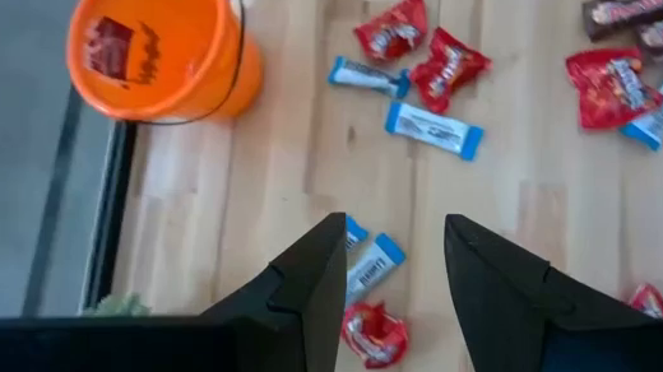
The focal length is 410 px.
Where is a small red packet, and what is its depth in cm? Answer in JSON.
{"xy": [453, 65], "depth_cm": 40.9}
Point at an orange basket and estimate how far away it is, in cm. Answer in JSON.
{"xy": [153, 41], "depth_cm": 45.6}
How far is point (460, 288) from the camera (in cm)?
9.4
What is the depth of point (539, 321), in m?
0.061
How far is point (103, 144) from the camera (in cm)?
156.3
